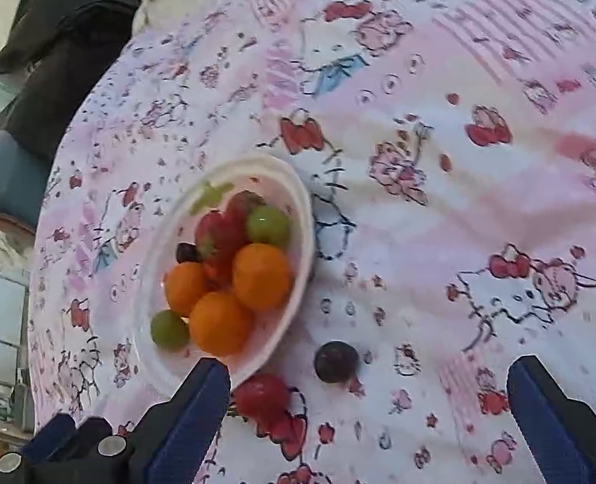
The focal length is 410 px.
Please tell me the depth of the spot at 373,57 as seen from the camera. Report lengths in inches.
11.4
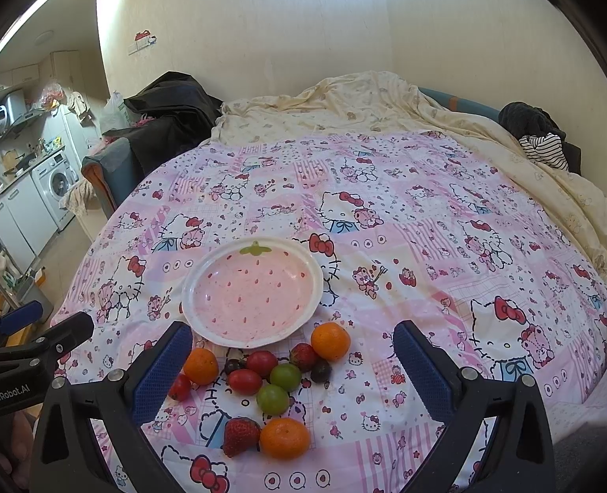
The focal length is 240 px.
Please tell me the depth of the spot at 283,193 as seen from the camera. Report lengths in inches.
20.9
